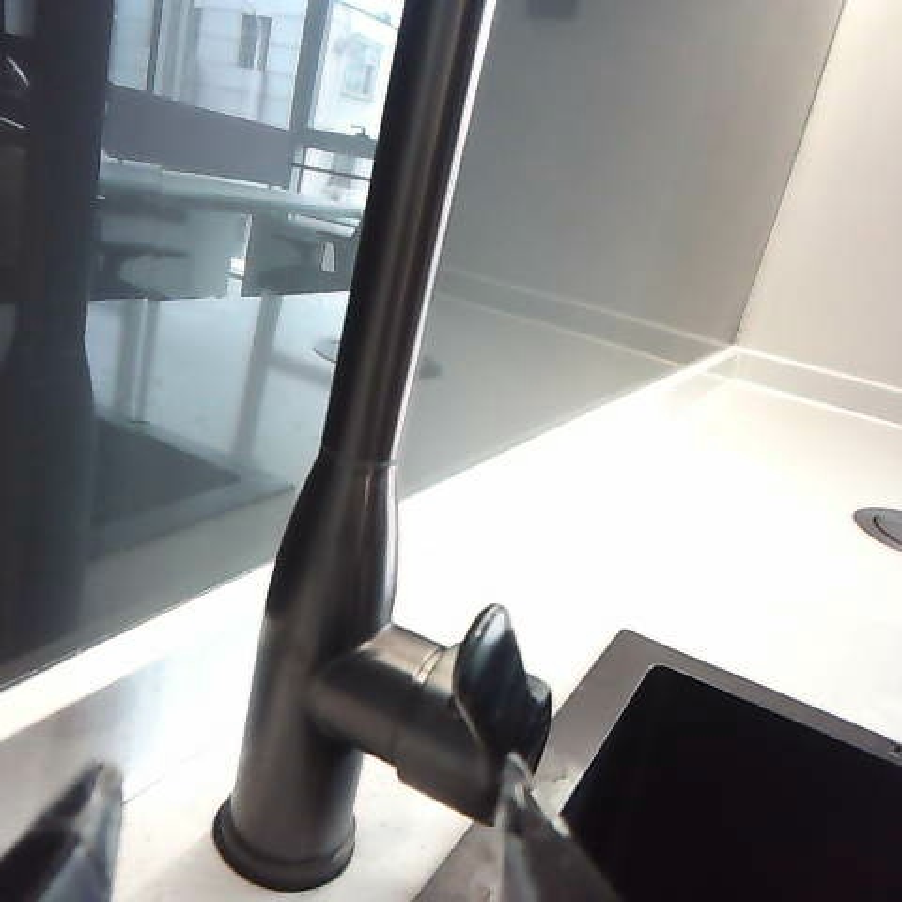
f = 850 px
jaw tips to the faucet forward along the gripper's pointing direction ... 12.4 cm
